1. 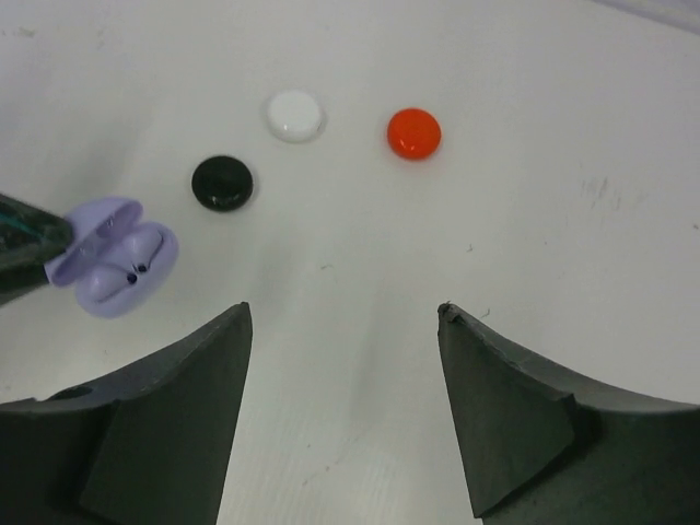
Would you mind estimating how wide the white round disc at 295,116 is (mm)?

51

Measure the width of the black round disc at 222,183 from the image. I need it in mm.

49

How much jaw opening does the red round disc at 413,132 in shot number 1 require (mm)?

49

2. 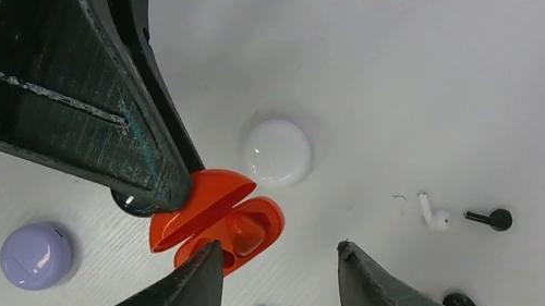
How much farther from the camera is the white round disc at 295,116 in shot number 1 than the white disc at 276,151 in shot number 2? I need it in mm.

69

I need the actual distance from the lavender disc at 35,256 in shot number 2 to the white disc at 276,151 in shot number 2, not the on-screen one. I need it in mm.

190

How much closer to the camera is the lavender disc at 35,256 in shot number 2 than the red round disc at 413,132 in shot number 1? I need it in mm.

71

